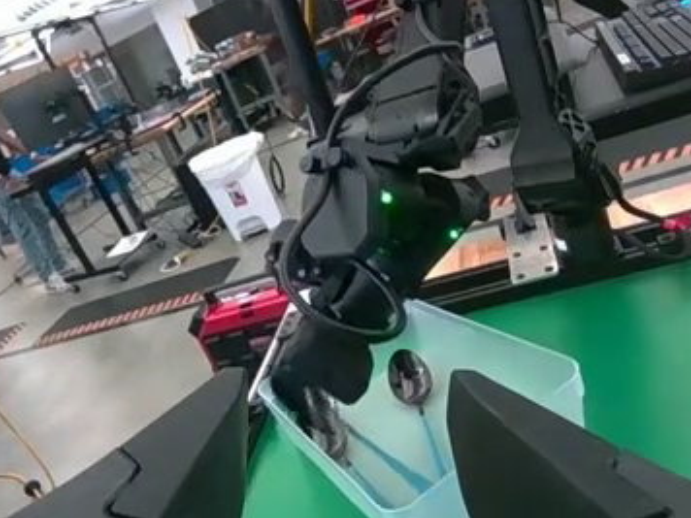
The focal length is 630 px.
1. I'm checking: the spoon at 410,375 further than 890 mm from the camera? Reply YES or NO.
NO
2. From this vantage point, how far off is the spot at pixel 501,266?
752 mm
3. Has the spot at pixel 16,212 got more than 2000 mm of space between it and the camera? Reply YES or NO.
YES
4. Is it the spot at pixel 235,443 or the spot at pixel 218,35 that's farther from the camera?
the spot at pixel 218,35
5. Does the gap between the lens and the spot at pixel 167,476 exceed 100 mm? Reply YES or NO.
NO
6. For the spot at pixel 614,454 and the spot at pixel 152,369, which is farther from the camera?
the spot at pixel 152,369
